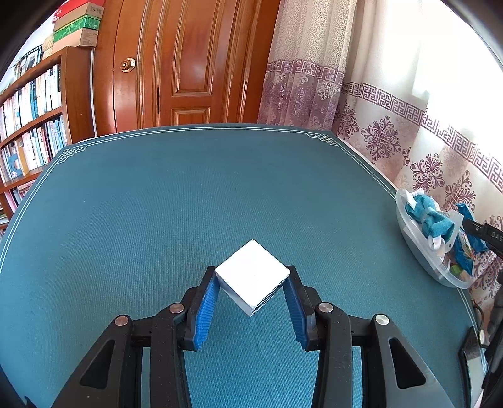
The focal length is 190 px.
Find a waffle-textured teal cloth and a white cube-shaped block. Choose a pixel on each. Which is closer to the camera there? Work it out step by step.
Waffle-textured teal cloth: at (124, 222), depth ≈ 18.1 cm
White cube-shaped block: at (252, 275), depth ≈ 10.0 cm
Compare the depths: 10.0 < 18.1
Closer to the camera: white cube-shaped block
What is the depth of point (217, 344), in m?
0.119
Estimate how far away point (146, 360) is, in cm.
10.1
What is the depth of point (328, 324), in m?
0.066
